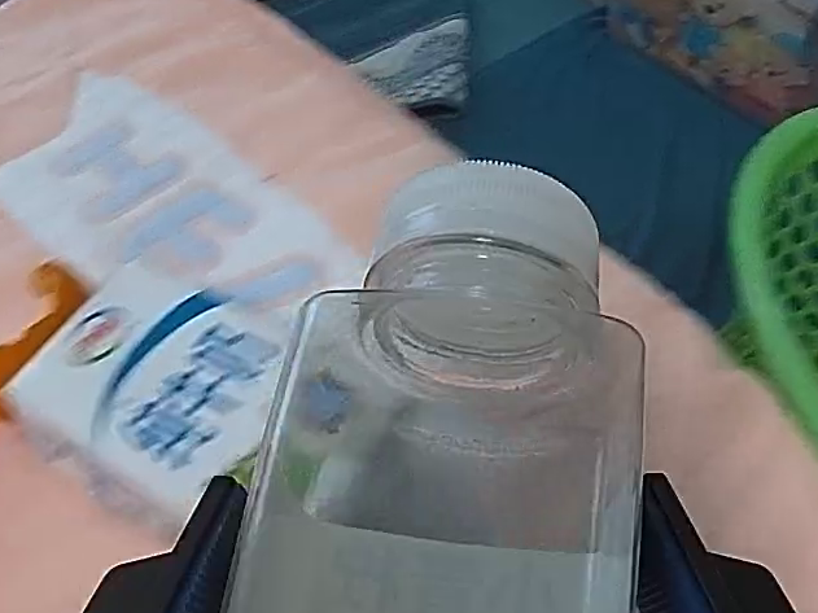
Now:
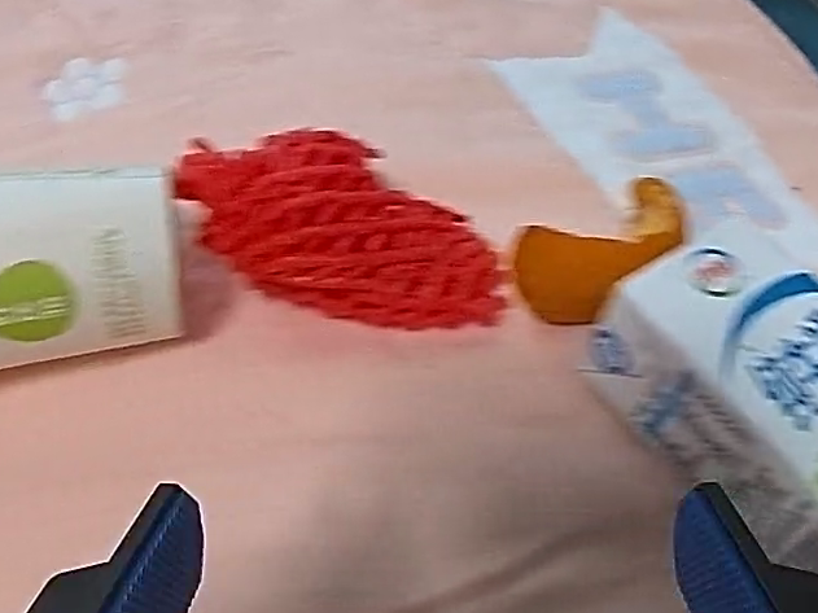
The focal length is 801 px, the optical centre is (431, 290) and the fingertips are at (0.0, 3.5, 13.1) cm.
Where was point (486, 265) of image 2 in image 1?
out of view
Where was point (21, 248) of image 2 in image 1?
out of view
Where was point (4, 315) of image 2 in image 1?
out of view
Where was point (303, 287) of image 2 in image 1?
out of view
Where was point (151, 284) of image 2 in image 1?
out of view
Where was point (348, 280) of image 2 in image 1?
out of view
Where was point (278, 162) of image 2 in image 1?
out of view
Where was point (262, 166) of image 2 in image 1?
out of view
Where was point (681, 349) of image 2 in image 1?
[62, 429]
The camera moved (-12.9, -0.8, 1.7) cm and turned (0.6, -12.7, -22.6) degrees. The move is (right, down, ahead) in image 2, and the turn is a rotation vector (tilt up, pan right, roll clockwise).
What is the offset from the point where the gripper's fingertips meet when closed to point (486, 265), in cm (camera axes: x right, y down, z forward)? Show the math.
Same point in image 1: out of view, so can't triangulate
Depth by eye ≈ 26.0 cm
Right of the camera = (x − centre x) × depth / focal length = (486 − 431) × 26.0 / 801 = 1.8 cm
Down from the camera = (y − centre y) × depth / focal length = (265 − 290) × 26.0 / 801 = -0.8 cm
Offset = (right, down, depth) − fingertips = (1.8, -0.8, 26.0) − (0.0, 3.5, 13.1) = (1.8, -4.3, 12.9) cm
Would the fingertips close on that exact spot? no
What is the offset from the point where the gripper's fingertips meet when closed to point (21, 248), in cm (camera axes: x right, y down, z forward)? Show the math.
Same point in image 1: out of view, so can't triangulate
Depth by eye ≈ 19.5 cm
Right of the camera ≈ -11.0 cm
Down from the camera ≈ -1.1 cm
Offset = (right, down, depth) − fingertips = (-11.0, -1.1, 19.5) − (0.0, 3.5, 13.1) = (-11.0, -4.6, 6.4) cm
Would the fingertips close on that exact spot? no
